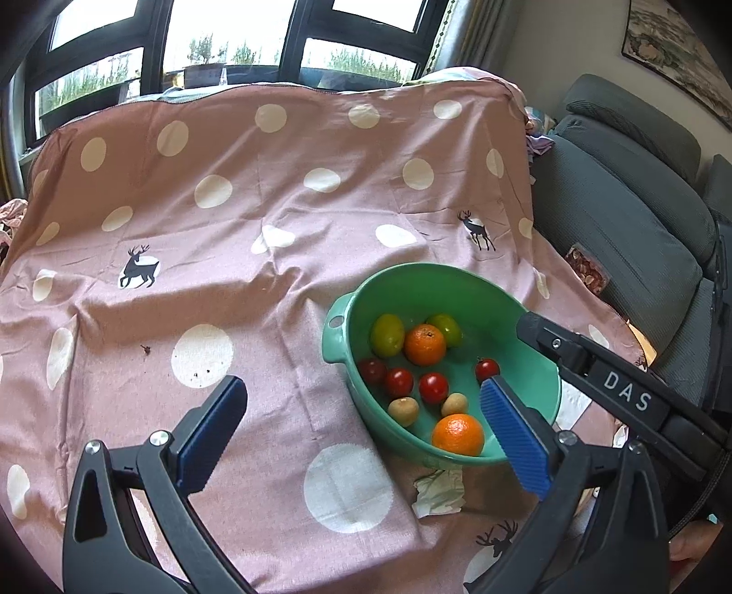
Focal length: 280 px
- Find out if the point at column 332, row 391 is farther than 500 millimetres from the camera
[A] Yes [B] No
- [B] No
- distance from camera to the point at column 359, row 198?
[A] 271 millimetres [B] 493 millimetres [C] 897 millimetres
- [B] 493 millimetres
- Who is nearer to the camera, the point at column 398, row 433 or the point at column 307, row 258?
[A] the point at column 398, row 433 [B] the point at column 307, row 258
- [A] the point at column 398, row 433
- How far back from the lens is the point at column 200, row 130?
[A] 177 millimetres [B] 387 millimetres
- [B] 387 millimetres
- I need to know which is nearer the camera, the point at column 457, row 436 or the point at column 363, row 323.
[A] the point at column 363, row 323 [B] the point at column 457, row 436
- [B] the point at column 457, row 436
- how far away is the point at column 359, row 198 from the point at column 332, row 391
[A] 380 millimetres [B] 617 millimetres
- [A] 380 millimetres
